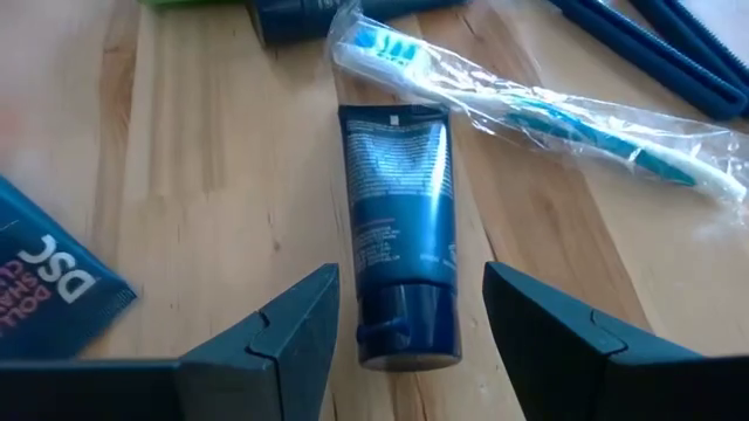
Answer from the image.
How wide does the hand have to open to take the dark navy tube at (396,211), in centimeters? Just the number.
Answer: 3.2
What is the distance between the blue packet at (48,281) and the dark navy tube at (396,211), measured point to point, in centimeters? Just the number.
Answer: 11.5
